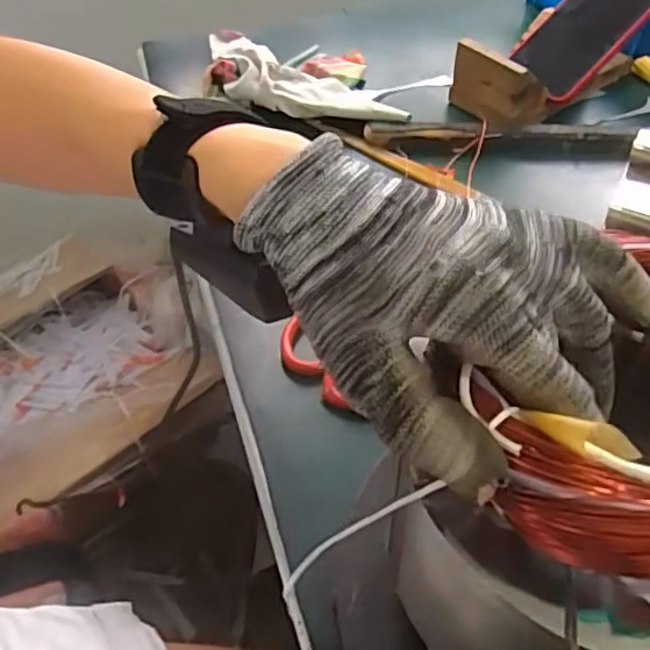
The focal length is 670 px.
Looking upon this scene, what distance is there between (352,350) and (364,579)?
6.80 inches

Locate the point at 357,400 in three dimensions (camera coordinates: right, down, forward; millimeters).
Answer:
(10, 21, 220)

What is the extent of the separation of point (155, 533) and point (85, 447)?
31.2 centimetres

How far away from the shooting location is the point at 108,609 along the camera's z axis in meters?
0.573

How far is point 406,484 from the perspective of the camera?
24.7 cm

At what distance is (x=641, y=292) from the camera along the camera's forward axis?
244 mm

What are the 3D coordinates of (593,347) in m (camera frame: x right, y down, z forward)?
(0.091, 0.005, 0.235)

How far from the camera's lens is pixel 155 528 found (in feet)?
3.606

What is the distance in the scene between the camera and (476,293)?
7.97 inches

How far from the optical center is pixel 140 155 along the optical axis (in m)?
0.258

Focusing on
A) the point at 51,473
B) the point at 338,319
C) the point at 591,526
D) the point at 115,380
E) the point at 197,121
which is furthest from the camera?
the point at 115,380

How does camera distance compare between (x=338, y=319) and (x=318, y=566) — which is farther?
(x=318, y=566)

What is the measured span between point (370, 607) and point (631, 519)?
7.01 inches

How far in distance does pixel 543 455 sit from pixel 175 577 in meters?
0.967

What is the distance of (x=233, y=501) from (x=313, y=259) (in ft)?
3.093

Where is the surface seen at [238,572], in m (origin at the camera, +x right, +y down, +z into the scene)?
(-0.124, 0.342, 1.065)

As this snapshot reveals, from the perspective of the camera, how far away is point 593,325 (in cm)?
23.2

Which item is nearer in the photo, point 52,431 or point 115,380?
point 52,431

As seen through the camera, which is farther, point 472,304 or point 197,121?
point 197,121

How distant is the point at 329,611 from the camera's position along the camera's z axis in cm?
34.8

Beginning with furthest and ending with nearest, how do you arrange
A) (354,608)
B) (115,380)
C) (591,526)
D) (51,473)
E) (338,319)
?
(115,380)
(51,473)
(354,608)
(338,319)
(591,526)

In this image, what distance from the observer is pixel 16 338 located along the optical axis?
3.408 feet
